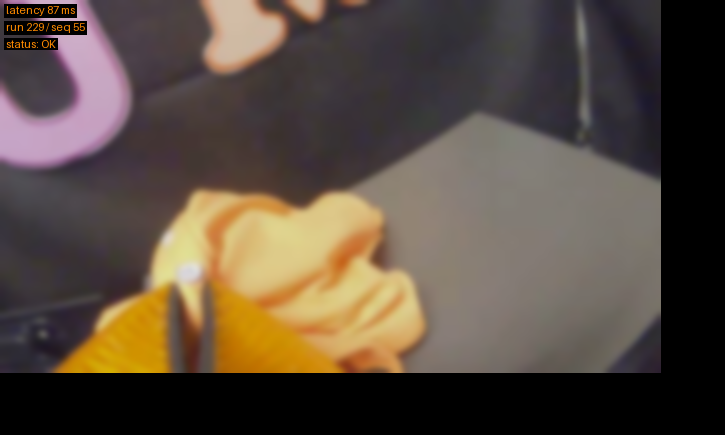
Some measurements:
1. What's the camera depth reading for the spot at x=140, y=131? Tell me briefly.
Around 18.1 inches.
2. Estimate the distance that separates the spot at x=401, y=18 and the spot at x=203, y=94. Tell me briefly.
12.2 inches
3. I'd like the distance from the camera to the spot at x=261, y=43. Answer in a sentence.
It's 18.1 inches away.
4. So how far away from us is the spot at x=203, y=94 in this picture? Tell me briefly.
18.4 inches, roughly.
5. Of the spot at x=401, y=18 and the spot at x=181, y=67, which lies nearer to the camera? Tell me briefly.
Looks like the spot at x=181, y=67.
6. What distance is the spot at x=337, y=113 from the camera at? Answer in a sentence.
It's about 22.0 inches away.
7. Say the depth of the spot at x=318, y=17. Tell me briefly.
Around 18.6 inches.
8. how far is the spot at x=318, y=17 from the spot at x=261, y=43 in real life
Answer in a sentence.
The distance is about 3.4 inches.
